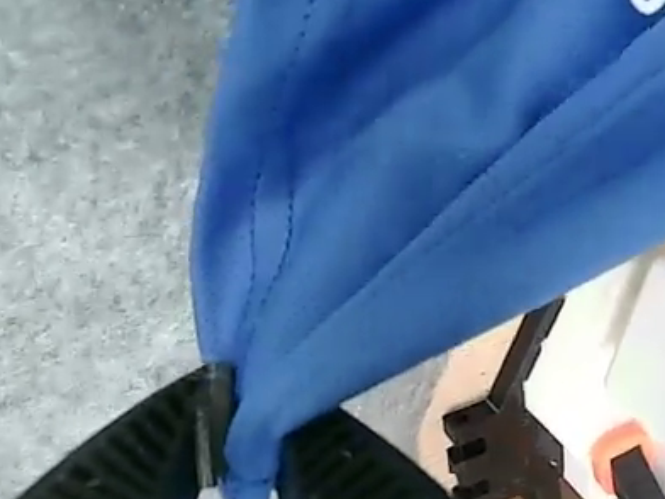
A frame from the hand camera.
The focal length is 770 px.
point <155, 229> distance from point <469, 440> (centimeters): 11.8
point <341, 477> depth estimate (centimeters): 10.4
measured depth of point <155, 229> (centimeters): 17.1
farther target (point <151, 275>, point <606, 459>): point <606, 459>
depth to point <513, 353> (centimeters): 22.3
